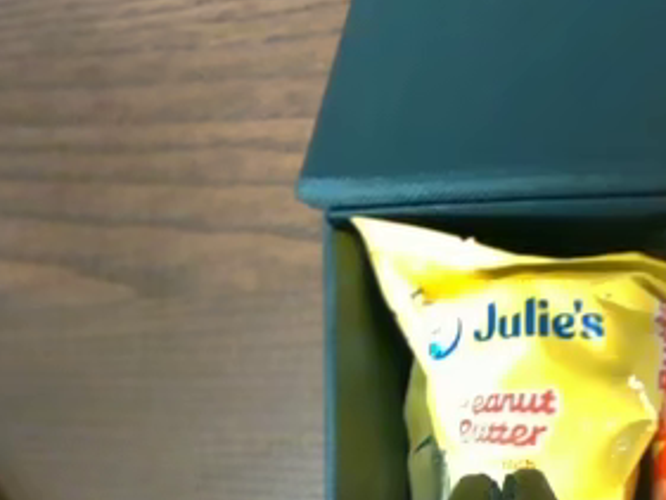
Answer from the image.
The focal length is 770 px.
Q1. How far away from the viewer does point (657,74) sit? Measure in centimeters. Tell me briefly.
A1. I'd estimate 11.4 centimetres.

Q2. What's the additional depth of point (122,174) compared with point (361,344)? Measure in centimeters. Tell me briefly.
A2. About 12.7 centimetres further away.

Q3. Give me the range from the camera to point (53,10). Measure in centimeters. Tell me briefly.
A3. 29.1 centimetres, roughly.

